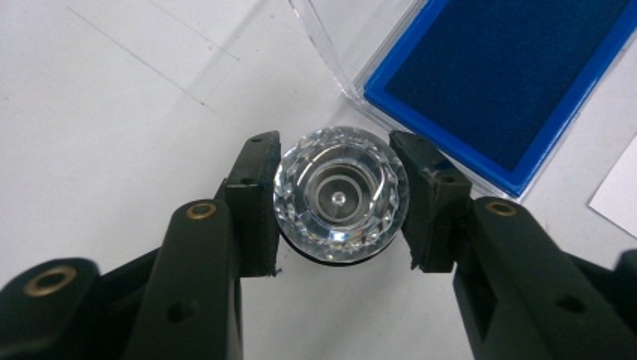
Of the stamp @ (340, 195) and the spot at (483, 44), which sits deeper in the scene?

The spot at (483, 44)

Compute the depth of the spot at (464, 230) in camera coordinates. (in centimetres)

8.1 cm

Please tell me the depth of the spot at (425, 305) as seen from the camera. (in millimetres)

148 mm

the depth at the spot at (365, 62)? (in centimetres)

16.6 cm

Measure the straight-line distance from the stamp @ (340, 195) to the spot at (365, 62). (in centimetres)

9.9 cm

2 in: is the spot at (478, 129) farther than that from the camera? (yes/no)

Yes

